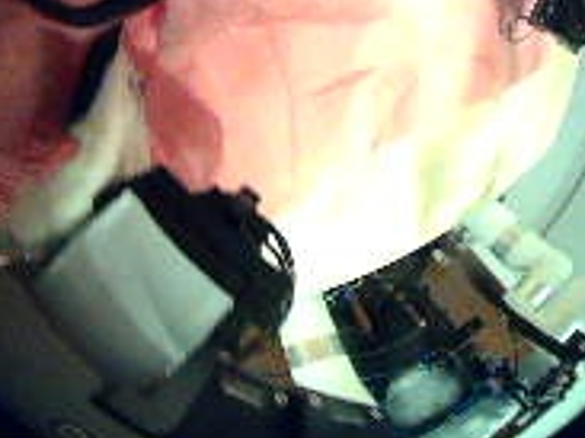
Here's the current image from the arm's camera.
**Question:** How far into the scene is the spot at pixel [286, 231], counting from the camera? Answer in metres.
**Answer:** Roughly 0.281 m from the viewpoint.

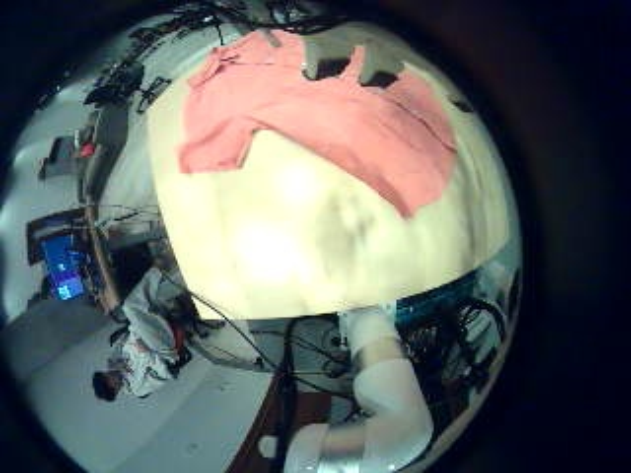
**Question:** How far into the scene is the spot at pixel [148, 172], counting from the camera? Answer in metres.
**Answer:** Roughly 1.321 m from the viewpoint.

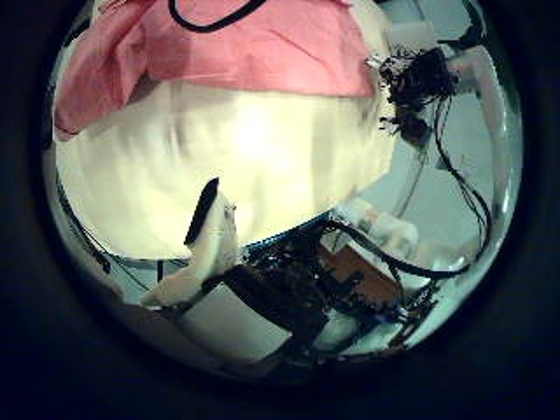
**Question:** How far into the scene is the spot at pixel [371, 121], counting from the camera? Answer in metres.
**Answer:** Roughly 0.365 m from the viewpoint.

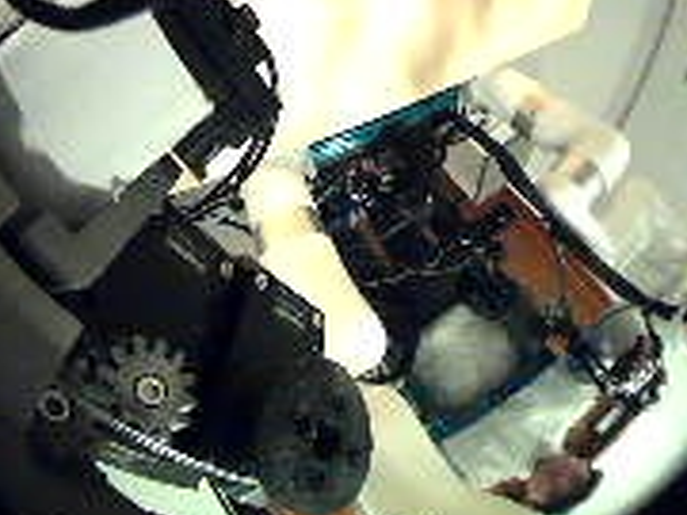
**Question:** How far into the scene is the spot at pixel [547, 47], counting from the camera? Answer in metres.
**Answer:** Roughly 0.875 m from the viewpoint.

